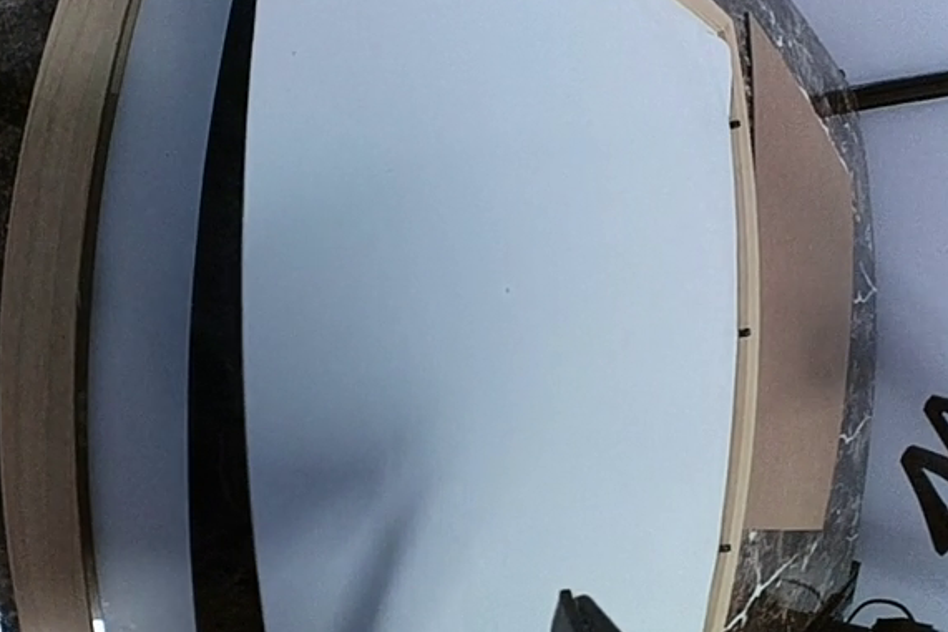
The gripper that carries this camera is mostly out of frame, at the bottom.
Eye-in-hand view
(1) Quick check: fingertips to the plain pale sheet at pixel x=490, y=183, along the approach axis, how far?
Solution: About 12.2 centimeters.
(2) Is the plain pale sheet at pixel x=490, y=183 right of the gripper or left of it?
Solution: The plain pale sheet at pixel x=490, y=183? right.
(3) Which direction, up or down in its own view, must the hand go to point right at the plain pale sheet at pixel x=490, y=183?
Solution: That's a move up.
